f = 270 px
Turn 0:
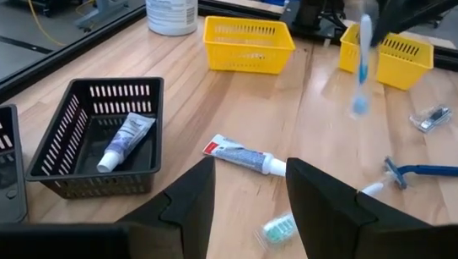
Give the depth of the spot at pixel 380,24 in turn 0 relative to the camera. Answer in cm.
25
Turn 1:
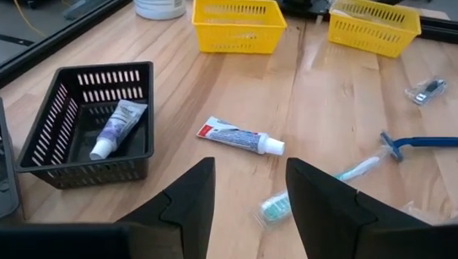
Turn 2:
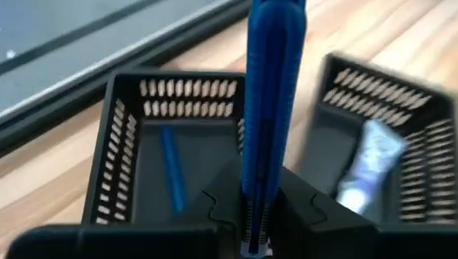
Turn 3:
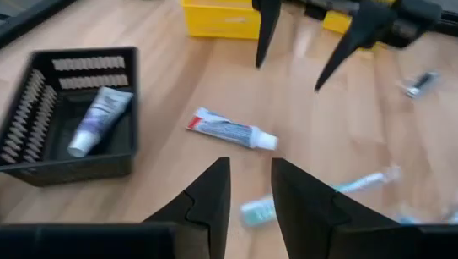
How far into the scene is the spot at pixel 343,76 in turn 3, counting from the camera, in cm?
41
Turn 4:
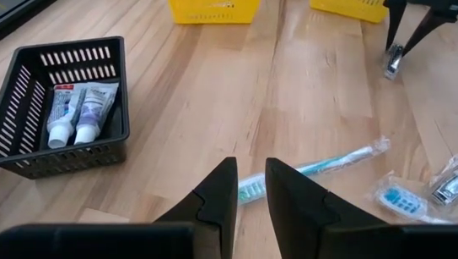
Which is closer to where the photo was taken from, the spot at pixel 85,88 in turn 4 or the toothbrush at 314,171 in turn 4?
toothbrush at 314,171 in turn 4
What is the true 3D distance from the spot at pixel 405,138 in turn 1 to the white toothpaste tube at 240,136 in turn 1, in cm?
20
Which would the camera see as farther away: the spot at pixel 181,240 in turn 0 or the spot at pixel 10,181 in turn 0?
spot at pixel 10,181 in turn 0
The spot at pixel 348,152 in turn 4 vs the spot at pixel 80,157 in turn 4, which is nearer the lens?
spot at pixel 80,157 in turn 4
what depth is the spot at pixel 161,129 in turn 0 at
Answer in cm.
28
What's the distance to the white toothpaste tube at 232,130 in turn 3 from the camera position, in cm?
30
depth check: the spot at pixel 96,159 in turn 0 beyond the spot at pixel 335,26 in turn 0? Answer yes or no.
No
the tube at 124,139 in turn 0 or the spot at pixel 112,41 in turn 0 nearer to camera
tube at 124,139 in turn 0
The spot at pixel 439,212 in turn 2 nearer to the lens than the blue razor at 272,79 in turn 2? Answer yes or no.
No
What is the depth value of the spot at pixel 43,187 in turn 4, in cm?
25
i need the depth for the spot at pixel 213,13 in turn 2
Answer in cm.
29
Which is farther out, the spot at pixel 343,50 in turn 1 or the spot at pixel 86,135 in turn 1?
spot at pixel 343,50 in turn 1
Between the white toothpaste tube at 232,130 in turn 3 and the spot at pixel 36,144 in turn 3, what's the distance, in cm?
19
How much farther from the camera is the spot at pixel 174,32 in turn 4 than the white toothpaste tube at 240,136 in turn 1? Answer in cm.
11
